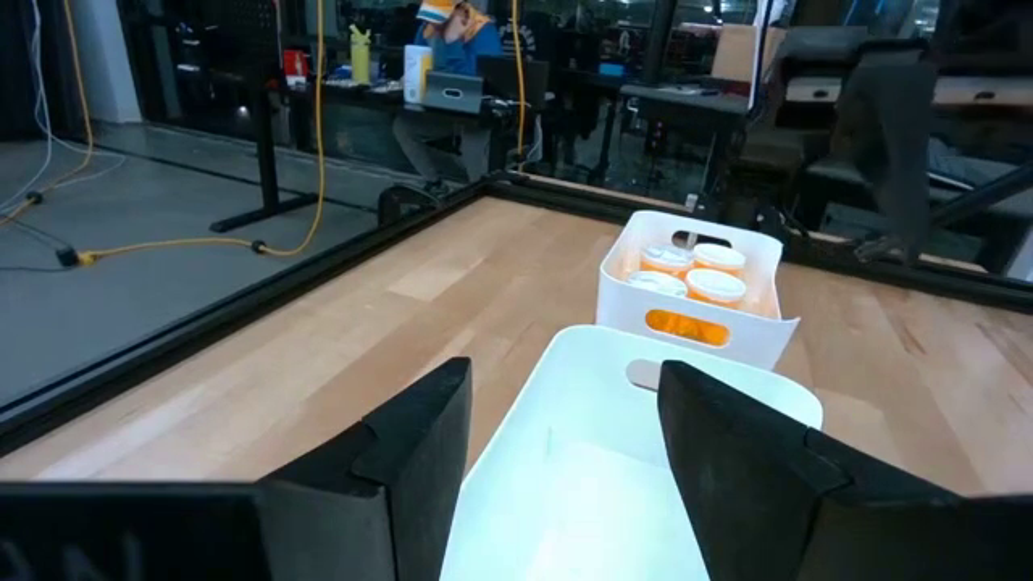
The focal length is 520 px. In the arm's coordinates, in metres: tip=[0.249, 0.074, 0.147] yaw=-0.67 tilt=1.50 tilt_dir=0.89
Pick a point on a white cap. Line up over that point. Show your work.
White cap: at (712, 283)
Where the gripper would land: below the image
Gap right in the image ≈ 0.150 m
Gap up in the image ≈ 0.285 m
Image right, in the arm's axes = (cos(yaw), sin(yaw)) = (cos(-0.67), sin(-0.67)) = (0.784, -0.621)
Image up, in the arm's axes = (-sin(yaw), cos(yaw)) = (0.621, 0.784)
Move = gap right * image right + gap up * image up = 0.150 * (0.784, -0.621) + 0.285 * (0.621, 0.784) = (0.295, 0.130) m
Target = tip + move = (0.249, 0.074) + (0.295, 0.130) = (0.544, 0.204) m
Distance to move = sqrt(0.295^2 + 0.130^2) = 0.322 m
Lined up to begin with (within 0.02 m)? 0.322 >= 0.02, so no
